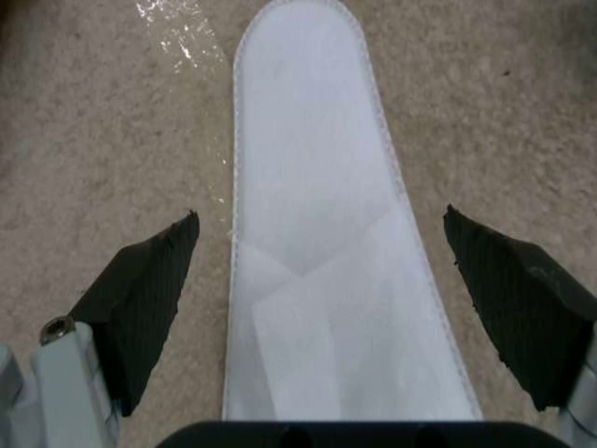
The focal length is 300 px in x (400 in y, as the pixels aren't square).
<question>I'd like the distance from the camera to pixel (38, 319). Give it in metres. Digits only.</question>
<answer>0.16</answer>
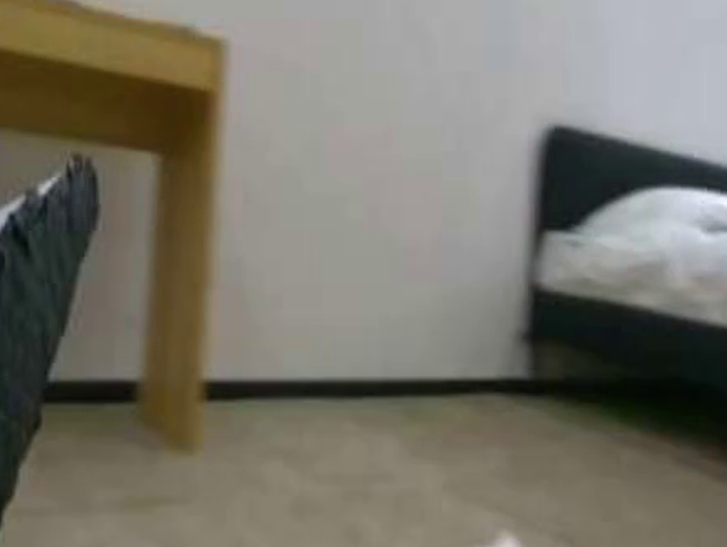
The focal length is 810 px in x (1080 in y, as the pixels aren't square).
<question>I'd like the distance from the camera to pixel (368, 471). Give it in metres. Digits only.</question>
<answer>2.08</answer>
